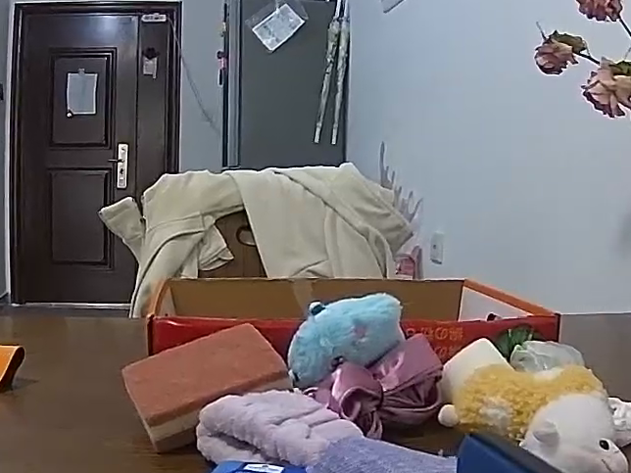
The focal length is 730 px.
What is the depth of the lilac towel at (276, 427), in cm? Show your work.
True size ≈ 9.5 cm
Edges: (198, 425), (359, 430)
Size in the image = sqrt((359 - 198)^2 + (430 - 425)^2) = 161 px
Distance = focal length * true size / size in the image = 730 * 9.5 / 161 = 43.1 cm
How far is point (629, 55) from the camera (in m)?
1.133
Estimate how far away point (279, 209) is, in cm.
143.7
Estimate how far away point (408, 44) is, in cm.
242.9
